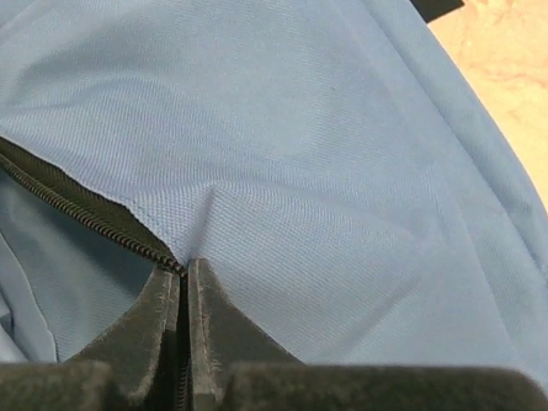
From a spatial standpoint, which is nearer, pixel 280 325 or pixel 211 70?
pixel 280 325

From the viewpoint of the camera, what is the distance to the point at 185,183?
183 millimetres

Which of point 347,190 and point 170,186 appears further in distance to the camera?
point 347,190

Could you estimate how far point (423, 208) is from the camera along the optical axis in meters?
0.239

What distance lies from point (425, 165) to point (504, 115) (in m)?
0.174

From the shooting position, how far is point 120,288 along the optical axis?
0.207m

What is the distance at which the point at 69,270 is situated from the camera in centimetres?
20.6

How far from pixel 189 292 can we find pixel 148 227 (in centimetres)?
5.4

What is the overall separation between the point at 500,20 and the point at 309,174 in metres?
0.284

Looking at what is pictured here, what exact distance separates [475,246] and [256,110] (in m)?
0.115

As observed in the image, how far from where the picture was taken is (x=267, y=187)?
0.646ft

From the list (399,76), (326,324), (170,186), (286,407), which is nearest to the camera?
(286,407)

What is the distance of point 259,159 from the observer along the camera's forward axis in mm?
205

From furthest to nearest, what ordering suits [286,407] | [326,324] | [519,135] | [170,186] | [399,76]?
[519,135] → [399,76] → [326,324] → [170,186] → [286,407]

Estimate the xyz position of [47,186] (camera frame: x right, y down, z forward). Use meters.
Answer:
(-0.077, -0.007, 0.172)

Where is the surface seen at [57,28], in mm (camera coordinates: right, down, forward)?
(-87, -72, 206)

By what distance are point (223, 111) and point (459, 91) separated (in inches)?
4.94

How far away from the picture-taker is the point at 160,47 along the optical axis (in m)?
0.212

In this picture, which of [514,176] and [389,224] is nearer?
[389,224]

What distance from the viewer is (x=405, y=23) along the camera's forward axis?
271 millimetres

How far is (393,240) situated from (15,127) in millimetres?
151

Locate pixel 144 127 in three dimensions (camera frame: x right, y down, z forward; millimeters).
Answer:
(-48, -29, 192)

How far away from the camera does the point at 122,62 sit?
0.678 feet
